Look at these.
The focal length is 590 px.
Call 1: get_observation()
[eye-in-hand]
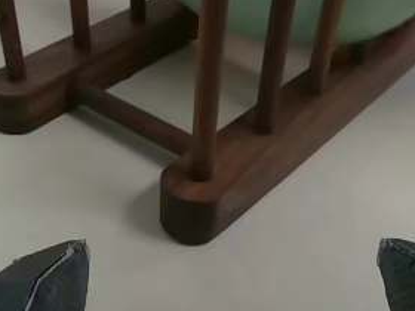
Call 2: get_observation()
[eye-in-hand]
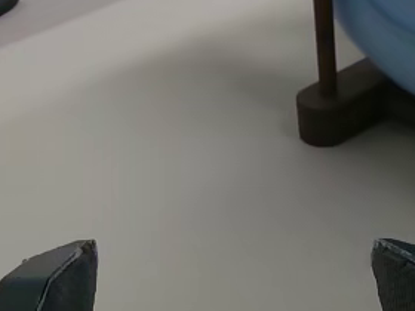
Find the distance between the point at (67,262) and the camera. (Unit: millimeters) About 85 mm from the camera.
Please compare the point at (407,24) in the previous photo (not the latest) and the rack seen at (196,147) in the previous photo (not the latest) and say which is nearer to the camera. It's the rack seen at (196,147) in the previous photo (not the latest).
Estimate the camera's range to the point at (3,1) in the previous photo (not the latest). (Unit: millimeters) Maybe 222 mm.
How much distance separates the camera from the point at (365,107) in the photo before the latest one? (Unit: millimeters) Approximately 269 mm.
